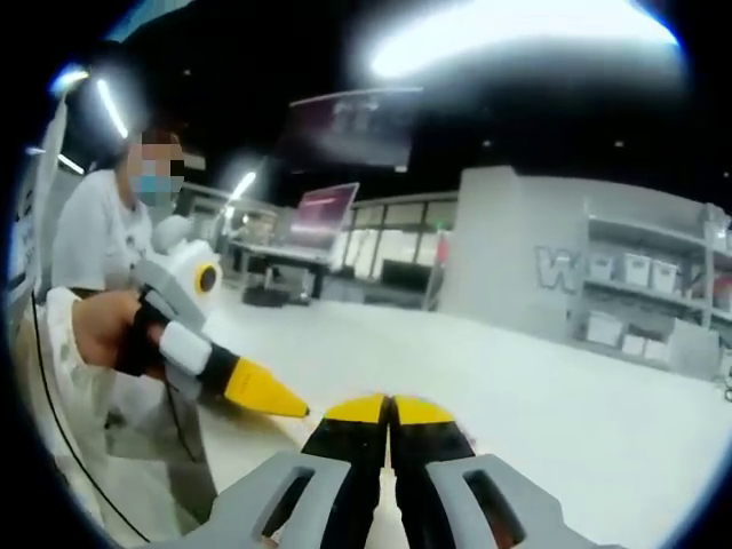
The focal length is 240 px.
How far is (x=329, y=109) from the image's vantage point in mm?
730

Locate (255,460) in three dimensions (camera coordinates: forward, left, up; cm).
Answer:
(10.0, 7.4, -10.4)

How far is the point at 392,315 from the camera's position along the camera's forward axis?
824 millimetres

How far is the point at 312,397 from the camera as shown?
0.638 ft

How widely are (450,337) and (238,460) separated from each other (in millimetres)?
592

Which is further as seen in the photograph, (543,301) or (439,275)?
(439,275)

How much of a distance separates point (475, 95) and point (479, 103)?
0.137 metres

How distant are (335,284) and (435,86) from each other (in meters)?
2.565

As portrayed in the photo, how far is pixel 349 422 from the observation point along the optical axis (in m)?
0.080

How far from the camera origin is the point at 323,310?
2.000 ft

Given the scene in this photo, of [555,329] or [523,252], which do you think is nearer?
[555,329]

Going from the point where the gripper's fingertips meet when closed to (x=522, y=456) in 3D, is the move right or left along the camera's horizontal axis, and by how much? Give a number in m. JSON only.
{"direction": "right", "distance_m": 0.103}

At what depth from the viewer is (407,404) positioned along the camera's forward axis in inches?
3.63

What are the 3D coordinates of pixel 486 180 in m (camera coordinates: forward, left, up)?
(2.948, -1.471, 1.451)

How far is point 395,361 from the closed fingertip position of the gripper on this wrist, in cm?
22.5

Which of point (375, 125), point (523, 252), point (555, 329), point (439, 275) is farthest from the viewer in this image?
point (439, 275)

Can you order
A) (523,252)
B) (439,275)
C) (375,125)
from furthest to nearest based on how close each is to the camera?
(439,275) > (523,252) > (375,125)

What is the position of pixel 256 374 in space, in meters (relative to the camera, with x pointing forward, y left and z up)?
(0.122, 0.073, -0.053)

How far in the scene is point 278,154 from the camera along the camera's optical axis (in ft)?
2.601

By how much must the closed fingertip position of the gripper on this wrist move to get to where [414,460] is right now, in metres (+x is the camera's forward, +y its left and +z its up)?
(-0.068, 0.001, 0.001)

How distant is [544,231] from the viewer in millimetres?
2316

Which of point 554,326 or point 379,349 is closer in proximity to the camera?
point 379,349

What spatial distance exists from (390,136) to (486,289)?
2.505 meters

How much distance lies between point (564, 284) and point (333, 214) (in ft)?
8.326

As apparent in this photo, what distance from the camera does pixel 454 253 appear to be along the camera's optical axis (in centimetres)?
316.7

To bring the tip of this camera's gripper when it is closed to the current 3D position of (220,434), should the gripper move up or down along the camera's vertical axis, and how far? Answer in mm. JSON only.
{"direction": "down", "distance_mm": 39}

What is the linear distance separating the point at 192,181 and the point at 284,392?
5.545 m
